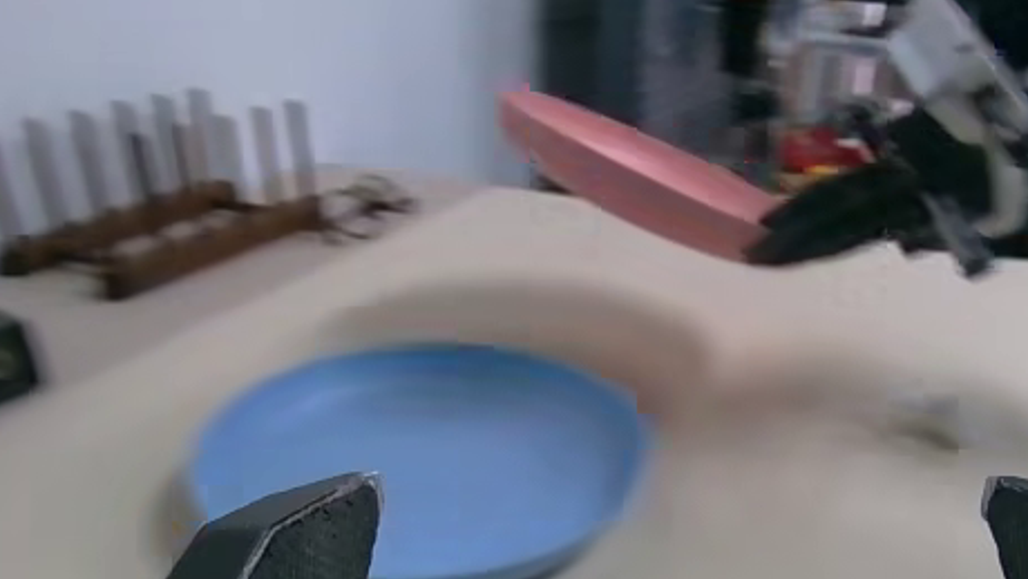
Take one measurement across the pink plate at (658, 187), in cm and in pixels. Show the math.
Actual size ≈ 13.6 cm
Opposite edges: (500, 116), (761, 233)
Size in pixels = √((761 - 500)² + (233 - 116)²) = 286 px
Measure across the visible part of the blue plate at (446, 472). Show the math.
Actual size ≈ 17.7 cm
Opposite edges: (191, 472), (642, 472)
Size in pixels = 642 - 191 = 451 px
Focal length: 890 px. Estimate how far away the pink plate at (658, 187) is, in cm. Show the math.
Distance = focal length · actual size / size in pixels = 890 · 13.6 / 286 = 42.3 cm
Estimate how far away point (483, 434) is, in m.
0.406
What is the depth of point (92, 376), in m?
0.466
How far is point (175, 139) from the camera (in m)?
0.700
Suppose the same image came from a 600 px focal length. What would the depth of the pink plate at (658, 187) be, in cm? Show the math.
Distance = focal length · actual size / size in pixels = 600 · 13.6 / 286 = 28.5 cm
